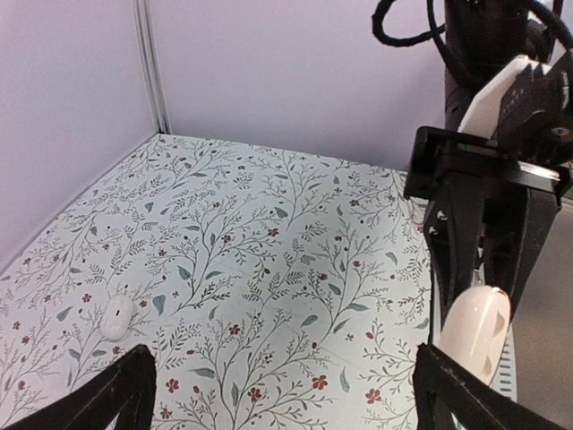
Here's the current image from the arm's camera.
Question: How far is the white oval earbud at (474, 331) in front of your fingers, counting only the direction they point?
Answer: about 0.3 in

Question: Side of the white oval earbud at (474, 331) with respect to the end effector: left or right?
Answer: right

